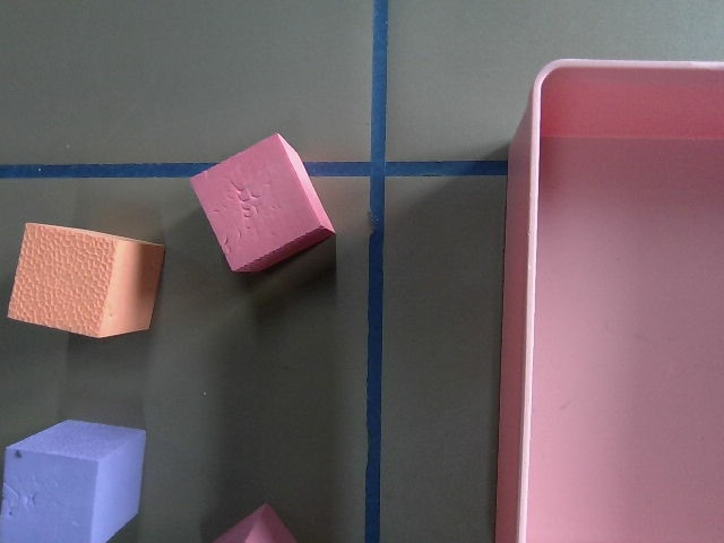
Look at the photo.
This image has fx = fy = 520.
Question: Checking: how far is pixel (662, 398) from my camera right now in meters? Digits only.
Answer: 0.340

Question: Let me know the depth of pixel (546, 127). (Unit: meters) Digits only.
Answer: 0.332

Question: Camera distance of pixel (35, 399) in meters? Digits only.
Answer: 0.378

Question: what is distance of pixel (583, 209) to the camera
(Unit: meters) Digits only.
Answer: 0.345

Question: Depth of pixel (101, 354) from the viewer in meters? Digits only.
Answer: 0.374

Question: Estimate how far from the lens pixel (652, 448) is. (Unit: meters) Digits only.
Answer: 0.340

